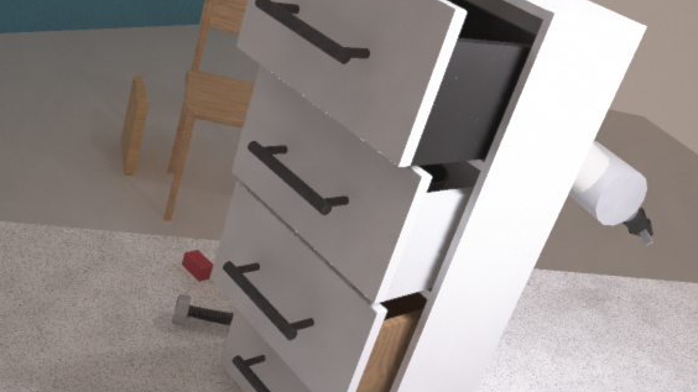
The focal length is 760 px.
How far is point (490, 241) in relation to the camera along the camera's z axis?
69.4 cm

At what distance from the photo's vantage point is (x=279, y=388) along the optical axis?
33.47 inches

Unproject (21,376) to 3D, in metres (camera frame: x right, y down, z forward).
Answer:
(-0.349, 0.192, 0.840)

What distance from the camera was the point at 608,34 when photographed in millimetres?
634

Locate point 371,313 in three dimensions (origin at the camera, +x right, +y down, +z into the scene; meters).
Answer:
(0.020, 0.101, 0.659)

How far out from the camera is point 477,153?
626 mm

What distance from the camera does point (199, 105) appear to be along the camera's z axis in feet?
8.881

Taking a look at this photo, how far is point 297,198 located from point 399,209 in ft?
0.420

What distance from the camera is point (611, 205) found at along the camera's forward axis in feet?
3.764

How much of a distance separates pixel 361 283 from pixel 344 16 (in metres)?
0.224

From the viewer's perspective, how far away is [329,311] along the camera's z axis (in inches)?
27.55

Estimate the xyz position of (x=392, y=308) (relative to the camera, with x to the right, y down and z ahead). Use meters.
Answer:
(0.050, 0.127, 0.863)

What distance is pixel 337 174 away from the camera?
0.661m

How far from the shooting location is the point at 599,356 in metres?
1.216
